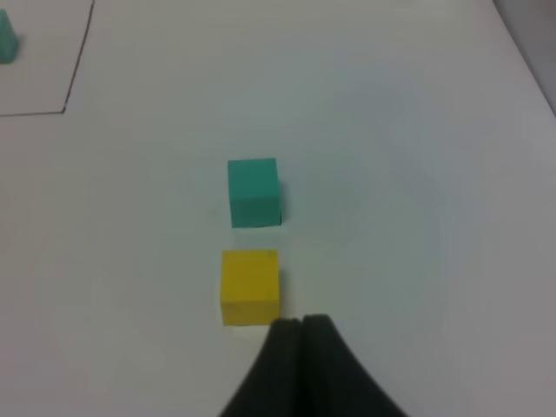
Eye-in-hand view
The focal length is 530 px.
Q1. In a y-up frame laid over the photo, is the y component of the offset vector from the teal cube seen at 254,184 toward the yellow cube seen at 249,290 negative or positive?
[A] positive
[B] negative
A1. B

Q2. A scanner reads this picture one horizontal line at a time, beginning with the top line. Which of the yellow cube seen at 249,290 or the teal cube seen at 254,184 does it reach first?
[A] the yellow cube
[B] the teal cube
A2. B

